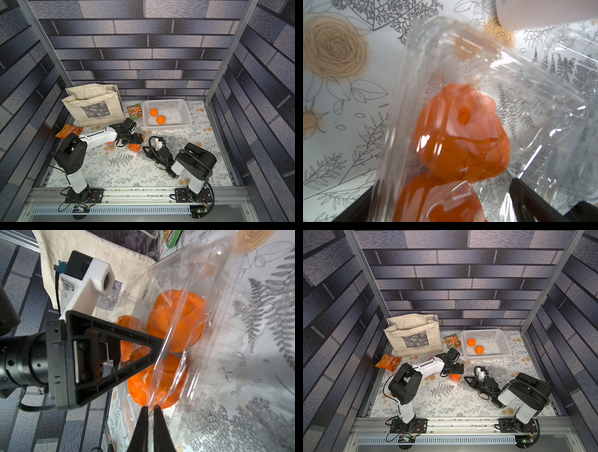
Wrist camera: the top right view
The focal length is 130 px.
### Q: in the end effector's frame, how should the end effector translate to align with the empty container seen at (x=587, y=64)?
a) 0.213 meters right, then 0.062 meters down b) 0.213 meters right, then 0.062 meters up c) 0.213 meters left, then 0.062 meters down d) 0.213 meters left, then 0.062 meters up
b) 0.213 meters right, then 0.062 meters up

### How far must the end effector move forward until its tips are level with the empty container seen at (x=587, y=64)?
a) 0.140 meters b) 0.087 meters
a) 0.140 meters

